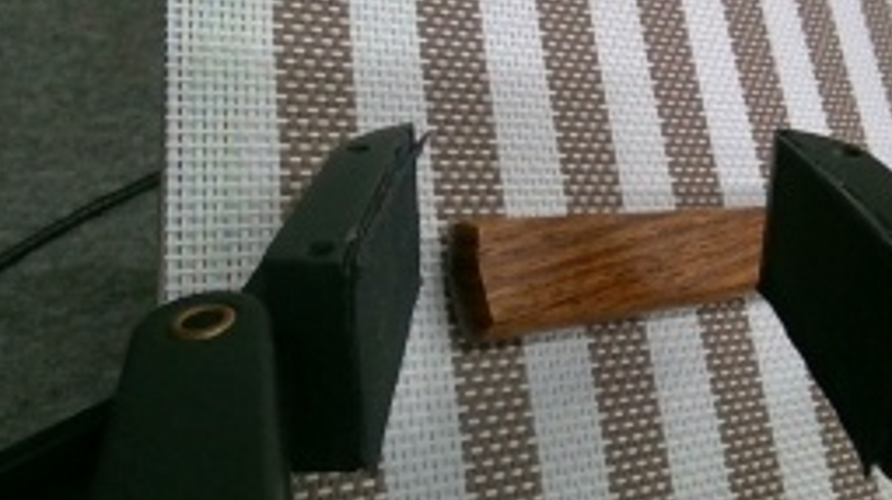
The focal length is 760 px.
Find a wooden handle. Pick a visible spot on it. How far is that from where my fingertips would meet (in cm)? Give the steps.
Where the fingertips would meet: at (593, 194), depth ≈ 11.4 cm
Wooden handle: at (557, 274), depth ≈ 11.2 cm
Ahead = object depth − fingertip depth = 11.2 − 11.4 = -0.2 cm
Right of the fingertips ≈ -0.5 cm
Down from the fingertips ≈ 1.2 cm
Straight-line distance = √(ahead² + right² + down²) = √((-0.2)² + (-0.5)² + 1.2²) = 1.3 cm
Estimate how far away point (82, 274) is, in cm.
68.7
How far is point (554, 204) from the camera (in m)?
0.126
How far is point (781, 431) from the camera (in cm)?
13.2
